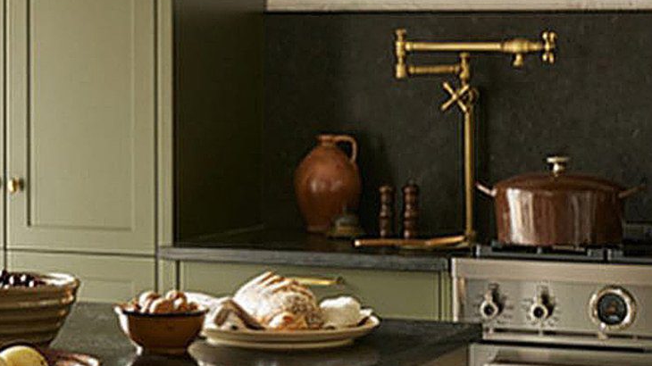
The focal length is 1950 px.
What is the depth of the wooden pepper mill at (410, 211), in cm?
499.2
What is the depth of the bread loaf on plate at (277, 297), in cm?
324.4
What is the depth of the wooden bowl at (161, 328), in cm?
311.3
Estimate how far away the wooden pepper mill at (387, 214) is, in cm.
500.0
